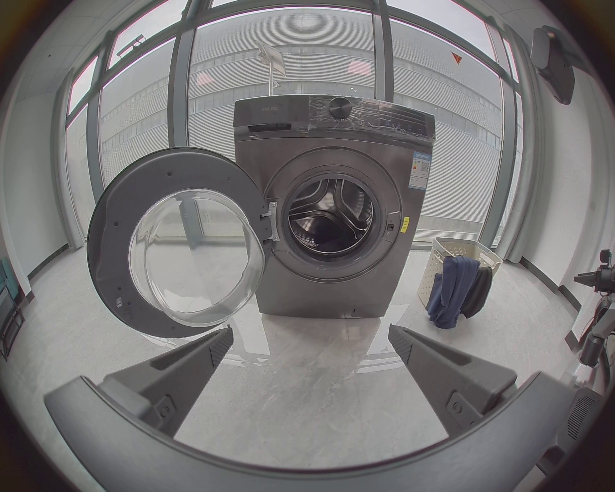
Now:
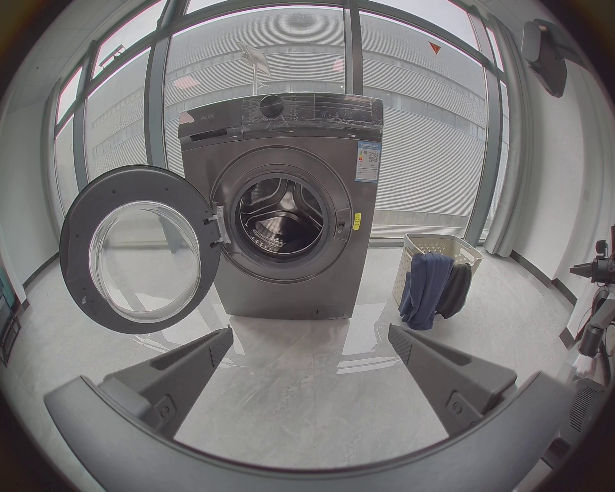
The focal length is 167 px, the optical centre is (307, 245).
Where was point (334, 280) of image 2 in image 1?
[376, 279]
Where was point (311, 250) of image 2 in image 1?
[359, 250]
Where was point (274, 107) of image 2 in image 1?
[343, 109]
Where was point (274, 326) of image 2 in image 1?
[309, 325]
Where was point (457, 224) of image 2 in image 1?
[471, 229]
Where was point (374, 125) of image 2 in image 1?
[428, 139]
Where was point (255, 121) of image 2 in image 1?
[322, 120]
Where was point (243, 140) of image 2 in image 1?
[308, 137]
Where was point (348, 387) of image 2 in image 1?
[387, 382]
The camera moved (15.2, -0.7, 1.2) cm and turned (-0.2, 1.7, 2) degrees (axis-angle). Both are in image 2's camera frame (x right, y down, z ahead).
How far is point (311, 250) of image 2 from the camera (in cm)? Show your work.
Same point in image 1: (359, 250)
Lens distortion: small
With the camera's turn undone = (359, 250) rotated by (0.2, -1.7, -2) degrees = (354, 248)
Shift in x = 354 − 311 = 43 px
Pixels from centre = 354 − 307 = 47 px
Depth = (focal length × move right − pixels from centre × move ahead) / shift = (167 × 15.2 − 47 × 1.2) / 43 = (2538.4 − 56.4) / 43 = 2482 / 43 = 57.7 cm
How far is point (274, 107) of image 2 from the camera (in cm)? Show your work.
Same point in image 1: (343, 109)
Lens distortion: too large to triangulate
Depth by eye ≈ 33.9 cm
